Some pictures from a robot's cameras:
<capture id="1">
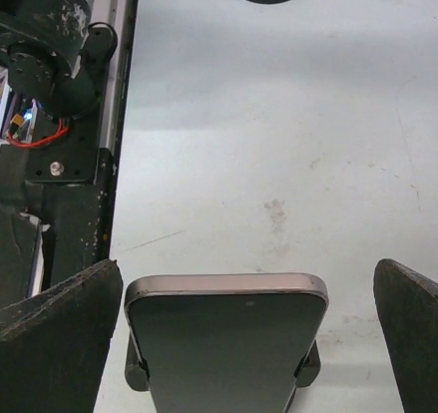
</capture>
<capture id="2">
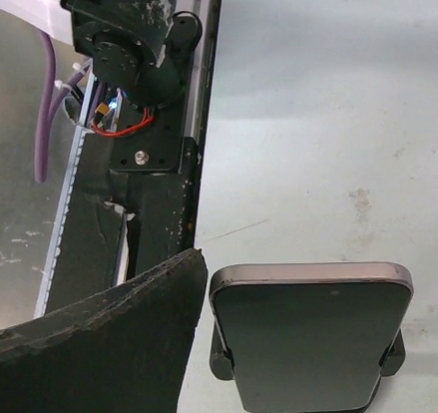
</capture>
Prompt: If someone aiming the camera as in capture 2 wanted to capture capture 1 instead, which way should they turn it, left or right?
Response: right

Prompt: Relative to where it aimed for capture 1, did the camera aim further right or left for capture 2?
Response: left

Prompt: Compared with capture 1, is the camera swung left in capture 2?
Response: yes

